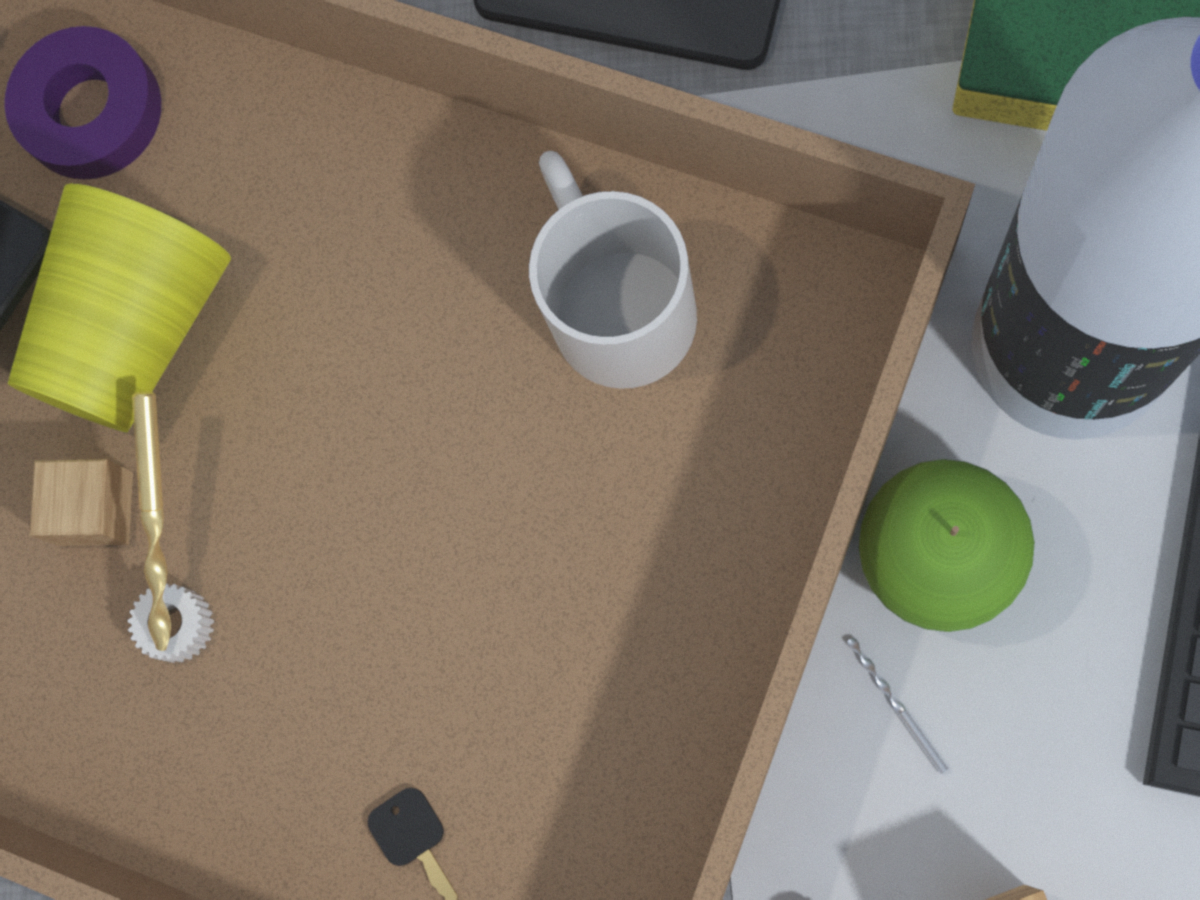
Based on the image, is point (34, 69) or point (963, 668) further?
point (34, 69)

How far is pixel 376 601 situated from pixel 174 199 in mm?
219

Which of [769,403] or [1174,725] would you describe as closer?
[1174,725]

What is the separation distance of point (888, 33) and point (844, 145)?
0.381 ft

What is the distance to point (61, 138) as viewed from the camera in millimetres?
814

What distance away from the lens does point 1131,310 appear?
0.570 m

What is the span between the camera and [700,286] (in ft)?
2.581

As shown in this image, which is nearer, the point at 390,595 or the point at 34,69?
the point at 390,595

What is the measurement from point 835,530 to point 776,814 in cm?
13.6

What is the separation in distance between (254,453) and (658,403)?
7.34 inches

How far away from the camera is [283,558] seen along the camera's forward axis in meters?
0.781

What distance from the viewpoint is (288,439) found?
0.792 meters

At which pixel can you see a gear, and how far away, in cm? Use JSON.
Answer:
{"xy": [188, 631], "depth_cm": 76.1}

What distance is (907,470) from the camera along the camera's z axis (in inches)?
28.21

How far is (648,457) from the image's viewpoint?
30.44 inches

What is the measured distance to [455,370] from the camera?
2.594ft

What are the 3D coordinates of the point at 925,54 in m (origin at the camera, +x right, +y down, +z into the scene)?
(0.151, -0.183, 0.802)

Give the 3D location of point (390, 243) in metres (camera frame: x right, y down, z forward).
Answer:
(-0.098, -0.096, 0.806)
